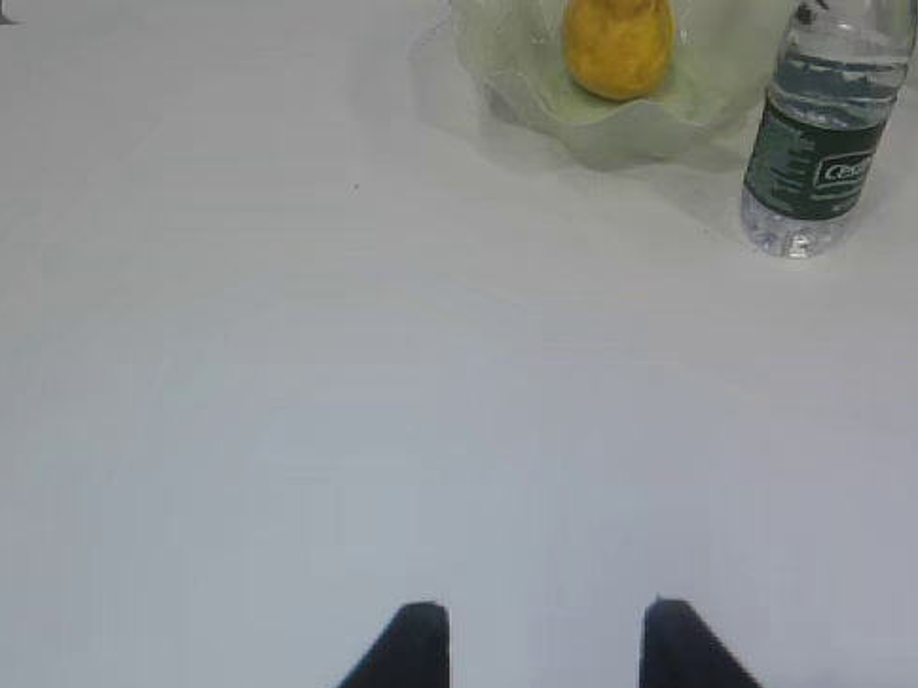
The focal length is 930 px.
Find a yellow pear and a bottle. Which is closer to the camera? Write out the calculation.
Yellow pear: pixel (617, 38), depth ≈ 54.3 cm
Bottle: pixel (844, 52), depth ≈ 41.2 cm
Compare the depths: 41.2 < 54.3
Closer: bottle
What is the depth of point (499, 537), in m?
0.385
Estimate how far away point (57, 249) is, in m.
0.490
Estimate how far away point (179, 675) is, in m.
0.346
